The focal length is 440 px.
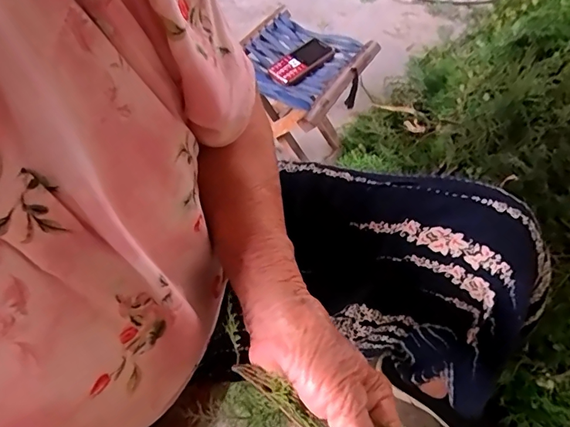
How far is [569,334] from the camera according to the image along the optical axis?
1.966 feet

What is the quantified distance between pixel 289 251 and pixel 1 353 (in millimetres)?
171

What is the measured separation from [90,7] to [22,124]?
0.201ft

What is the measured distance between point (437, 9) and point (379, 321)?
109.7cm

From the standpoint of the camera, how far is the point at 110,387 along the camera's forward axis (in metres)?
0.270

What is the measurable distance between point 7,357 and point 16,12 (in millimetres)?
151

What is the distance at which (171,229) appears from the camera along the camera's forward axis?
0.269m

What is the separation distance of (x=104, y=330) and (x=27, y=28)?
16.2 cm

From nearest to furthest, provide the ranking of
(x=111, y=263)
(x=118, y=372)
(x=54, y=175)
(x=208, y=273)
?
(x=54, y=175), (x=111, y=263), (x=118, y=372), (x=208, y=273)

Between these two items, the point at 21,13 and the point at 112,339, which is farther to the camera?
the point at 112,339

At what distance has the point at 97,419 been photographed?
0.876 feet

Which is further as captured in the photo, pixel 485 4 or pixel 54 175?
pixel 485 4

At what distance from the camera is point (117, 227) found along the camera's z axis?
0.222 meters

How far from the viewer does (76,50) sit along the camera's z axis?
7.57 inches

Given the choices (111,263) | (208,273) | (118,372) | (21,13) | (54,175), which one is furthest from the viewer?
(208,273)

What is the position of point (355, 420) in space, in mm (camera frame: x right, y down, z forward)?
(39, 115, 242)

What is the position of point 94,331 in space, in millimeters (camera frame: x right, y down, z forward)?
(-108, 67, 248)

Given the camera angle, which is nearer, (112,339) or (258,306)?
(112,339)

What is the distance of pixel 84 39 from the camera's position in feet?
0.634

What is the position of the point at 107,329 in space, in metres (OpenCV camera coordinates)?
(-0.103, 0.067, 0.255)

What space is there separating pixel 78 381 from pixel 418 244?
0.823ft

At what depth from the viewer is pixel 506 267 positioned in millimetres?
329

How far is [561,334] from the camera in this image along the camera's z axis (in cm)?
59.7
